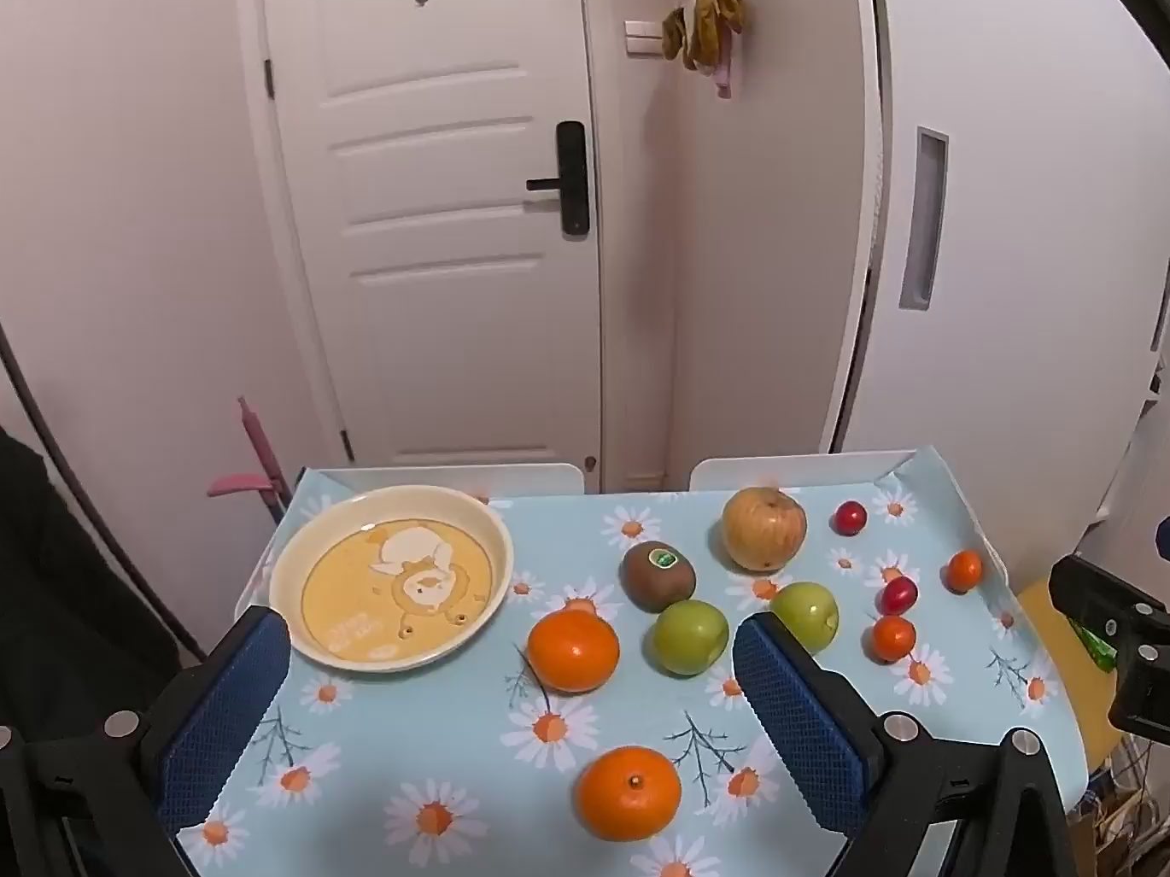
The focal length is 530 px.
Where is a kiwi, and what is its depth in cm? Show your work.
Pixel: (658, 577)
Edges: (624, 590), (687, 559)
Apparent size = √((687 − 624)² + (590 − 559)²) = 70 px
Physical size ≈ 5.3 cm
Depth = focal length × physical size / apparent size = 530 × 5.3 / 70 = 40.1 cm
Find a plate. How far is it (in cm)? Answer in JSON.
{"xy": [388, 581], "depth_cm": 42.3}
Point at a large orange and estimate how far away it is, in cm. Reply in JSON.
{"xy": [629, 789], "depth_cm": 23.3}
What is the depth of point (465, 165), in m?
1.073
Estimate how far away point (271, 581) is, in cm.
39.0
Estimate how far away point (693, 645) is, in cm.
30.9
